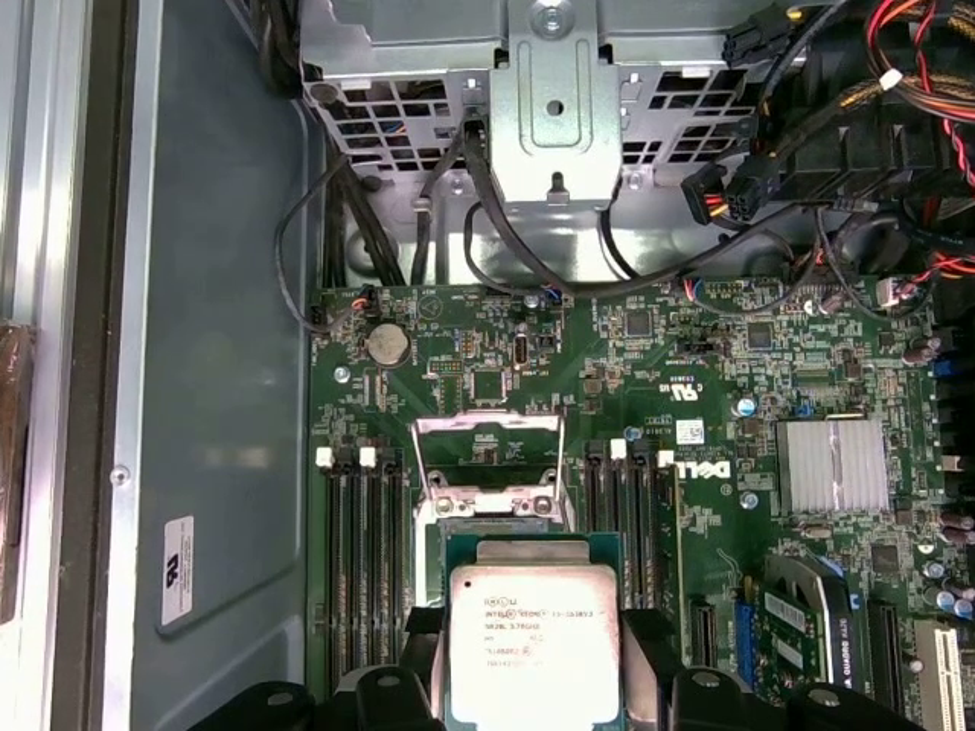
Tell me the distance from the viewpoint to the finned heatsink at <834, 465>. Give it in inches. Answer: 10.8
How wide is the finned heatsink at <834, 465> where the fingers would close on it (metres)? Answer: 0.047
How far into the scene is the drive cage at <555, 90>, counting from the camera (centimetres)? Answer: 22.3
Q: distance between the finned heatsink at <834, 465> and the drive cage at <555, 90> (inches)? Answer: 8.1
